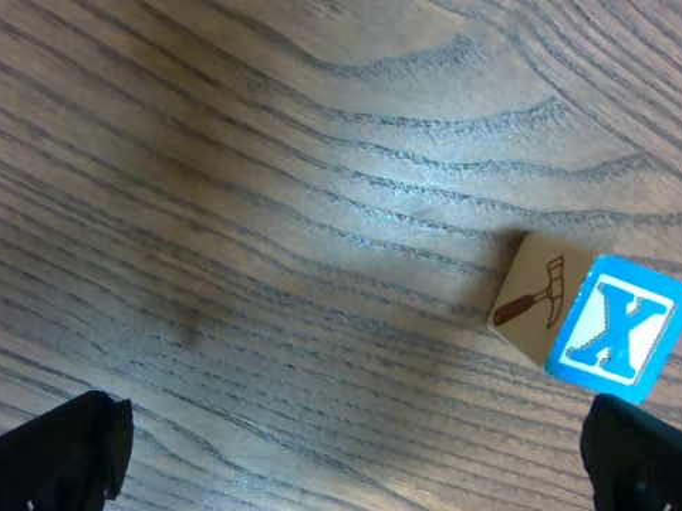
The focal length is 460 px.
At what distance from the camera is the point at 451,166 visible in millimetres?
125

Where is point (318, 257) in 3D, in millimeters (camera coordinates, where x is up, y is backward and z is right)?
(-1, -126, -6)

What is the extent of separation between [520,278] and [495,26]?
0.220 ft

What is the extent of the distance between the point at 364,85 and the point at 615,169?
7.7 centimetres

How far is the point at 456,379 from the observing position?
0.455ft

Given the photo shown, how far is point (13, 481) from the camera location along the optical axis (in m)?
0.071

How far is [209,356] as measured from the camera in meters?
0.127

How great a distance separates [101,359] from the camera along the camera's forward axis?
0.404ft

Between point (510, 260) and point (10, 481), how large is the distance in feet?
0.403

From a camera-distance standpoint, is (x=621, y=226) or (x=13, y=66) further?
(x=621, y=226)

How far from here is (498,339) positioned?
13.8 centimetres

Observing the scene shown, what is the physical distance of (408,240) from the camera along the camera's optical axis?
0.128 metres

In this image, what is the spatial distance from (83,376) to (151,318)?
0.081ft

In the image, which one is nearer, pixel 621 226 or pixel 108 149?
pixel 108 149

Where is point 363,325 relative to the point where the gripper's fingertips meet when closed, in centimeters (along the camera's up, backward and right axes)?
(1.4, -3.6, 0.8)

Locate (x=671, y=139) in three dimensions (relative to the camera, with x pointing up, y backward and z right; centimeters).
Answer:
(3.3, -13.2, 9.5)

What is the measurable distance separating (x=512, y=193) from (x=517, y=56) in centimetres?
3.6

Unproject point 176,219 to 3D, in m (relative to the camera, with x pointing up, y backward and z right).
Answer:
(0.009, -0.119, -0.042)

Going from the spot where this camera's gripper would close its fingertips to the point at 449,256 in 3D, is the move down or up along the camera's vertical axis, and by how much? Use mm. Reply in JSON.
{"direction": "up", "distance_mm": 34}

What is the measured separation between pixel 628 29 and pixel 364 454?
0.142 m

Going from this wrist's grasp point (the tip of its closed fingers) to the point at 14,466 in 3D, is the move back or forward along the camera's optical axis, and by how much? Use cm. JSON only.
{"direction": "back", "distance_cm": 2.4}

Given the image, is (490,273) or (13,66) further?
(490,273)

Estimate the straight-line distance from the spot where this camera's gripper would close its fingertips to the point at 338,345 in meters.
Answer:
0.037

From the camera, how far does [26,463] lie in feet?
0.241

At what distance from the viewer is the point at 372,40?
116 mm
